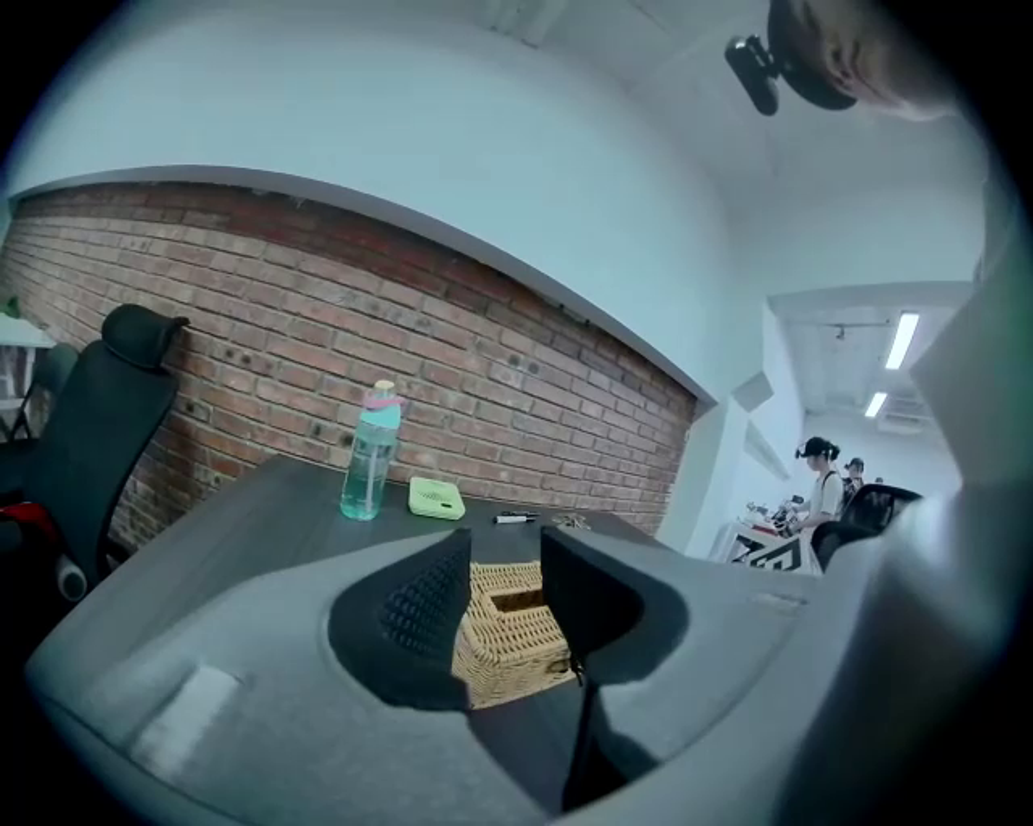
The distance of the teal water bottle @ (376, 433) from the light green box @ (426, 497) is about 22.2 centimetres.
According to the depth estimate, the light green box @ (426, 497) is 54.9 centimetres from the camera.
